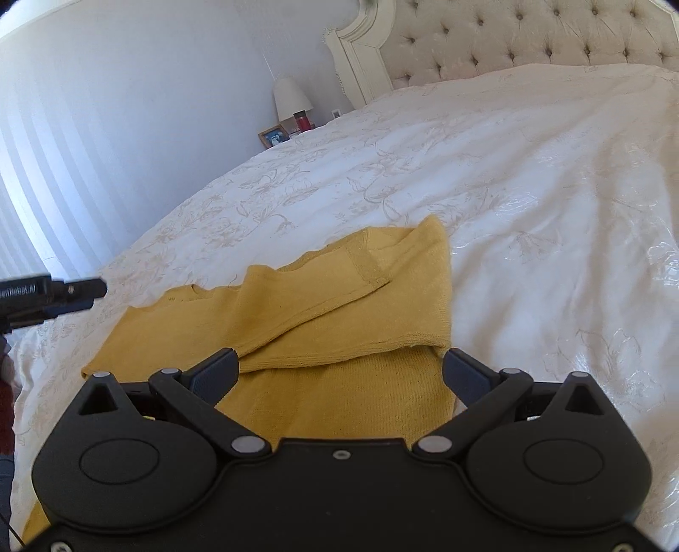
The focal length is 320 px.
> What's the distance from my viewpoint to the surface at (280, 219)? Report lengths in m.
0.471 m or so.
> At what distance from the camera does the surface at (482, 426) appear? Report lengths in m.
The camera is 0.061 m from the surface at (482, 426).
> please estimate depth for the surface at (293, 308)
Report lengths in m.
Approximately 0.263 m.
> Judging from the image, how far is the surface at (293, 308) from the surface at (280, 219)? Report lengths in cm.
About 24.3 cm apart.
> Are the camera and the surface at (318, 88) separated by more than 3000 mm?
nope
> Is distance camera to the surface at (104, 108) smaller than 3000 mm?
yep
